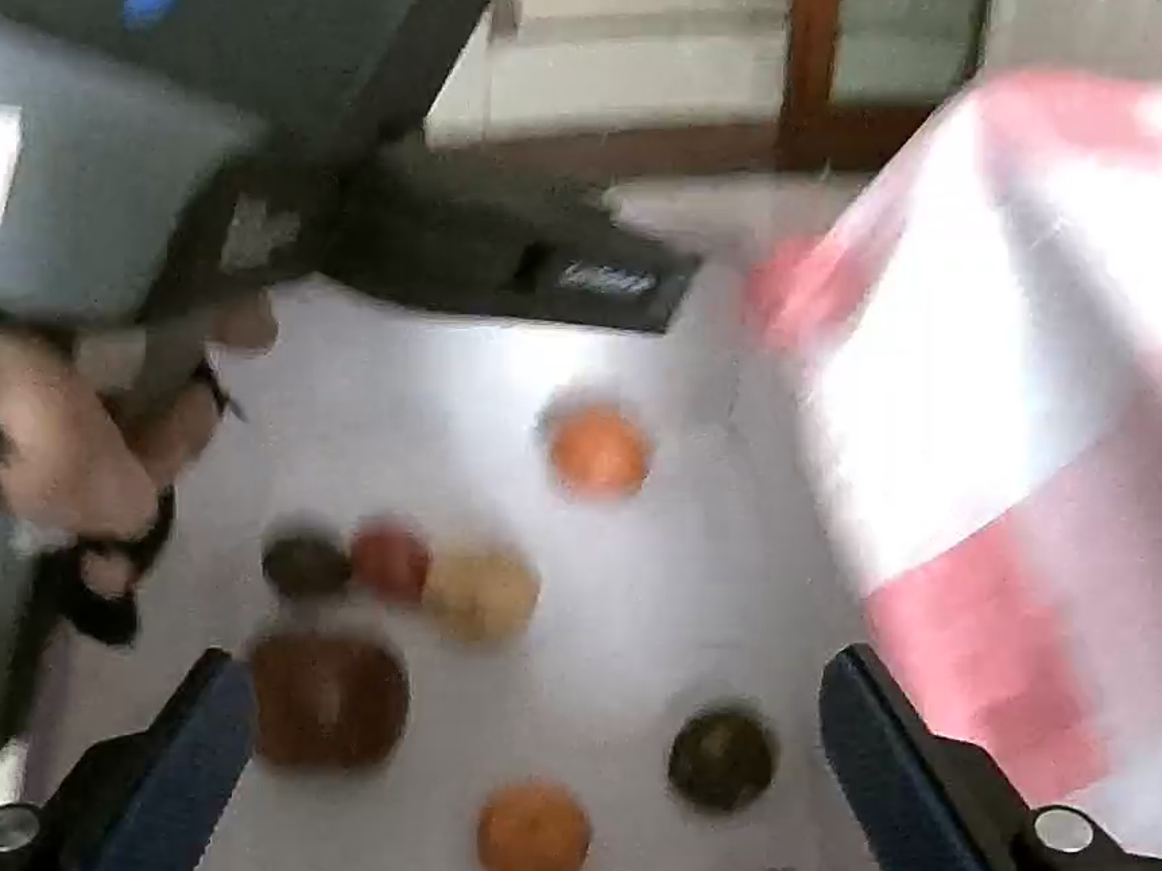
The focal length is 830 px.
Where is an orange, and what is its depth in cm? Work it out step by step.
Position in the image: (600, 448)
Opposite edges: (546, 450), (651, 450)
Span in pixels = 651 - 546 = 105 px
Physical span ≈ 5.2 cm
Distance = focal length × physical span / span in pixels = 830 × 5.2 / 105 = 41.1 cm
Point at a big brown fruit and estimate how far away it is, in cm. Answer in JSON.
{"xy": [325, 697], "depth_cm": 29.6}
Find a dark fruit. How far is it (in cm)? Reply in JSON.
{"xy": [305, 562], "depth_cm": 37.2}
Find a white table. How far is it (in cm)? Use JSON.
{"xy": [669, 602], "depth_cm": 37.0}
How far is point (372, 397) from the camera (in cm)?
41.7
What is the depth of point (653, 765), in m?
0.320
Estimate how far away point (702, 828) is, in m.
0.300
